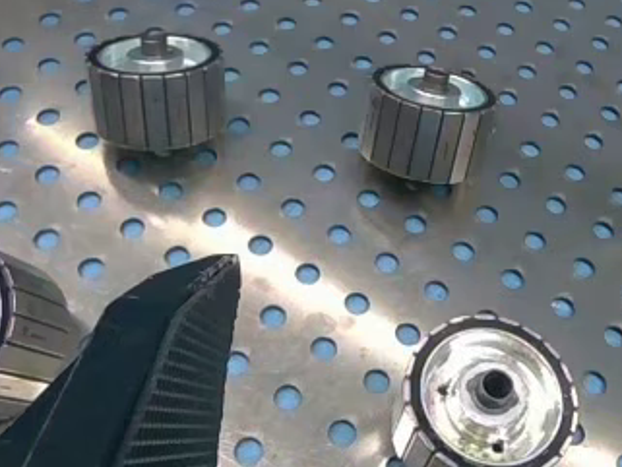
point-to-point distance pixel column 456, row 239–pixel column 467, row 452 (cm): 7.7
sensor-to-pixel column 590, row 157 distance (cm): 24.6
pixel column 351, row 227 camera distance (cm): 22.2
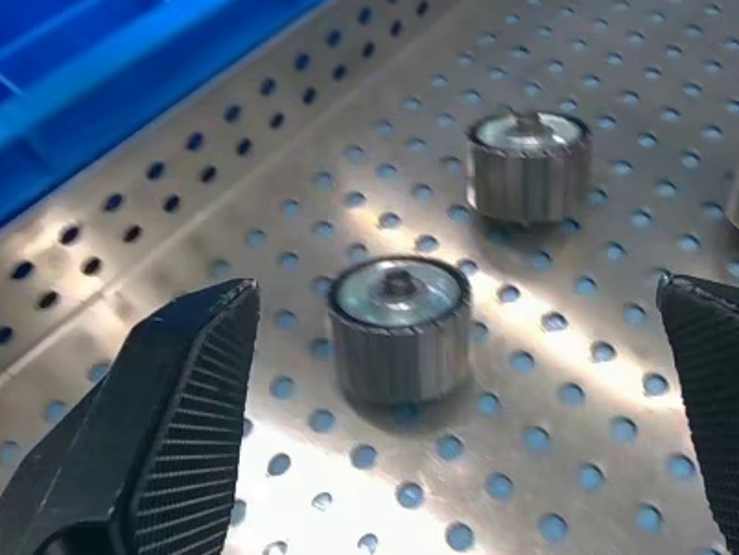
point-to-point distance pixel column 181, row 21–pixel column 642, row 236 (cm): 15.5
sensor-to-pixel column 310, row 303 distance (cm): 22.3
pixel column 118, row 87 camera distance (cm): 20.9
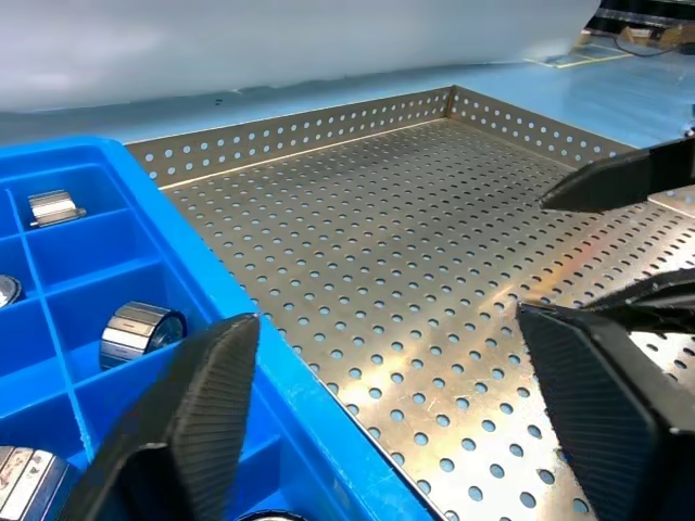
point-to-point distance pixel column 375, row 169–pixel column 25, row 50 (cm): 32.5
sensor-to-pixel column 173, row 228 distance (cm): 19.9
pixel column 260, row 301 camera distance (cm): 25.1
